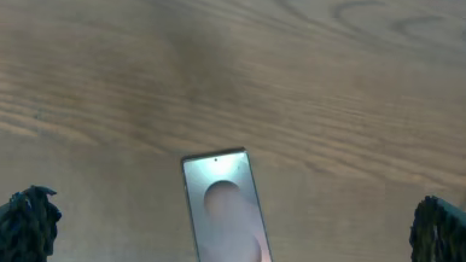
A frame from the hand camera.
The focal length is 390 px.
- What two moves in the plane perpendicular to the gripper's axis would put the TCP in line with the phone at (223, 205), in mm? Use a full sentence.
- Aligning the claw with the phone at (223, 205) in the tool frame takes 11 mm left and 238 mm down.
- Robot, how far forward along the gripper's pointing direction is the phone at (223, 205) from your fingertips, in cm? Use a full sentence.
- The approach depth from the fingertips to the phone at (223, 205) is about 25.3 cm.
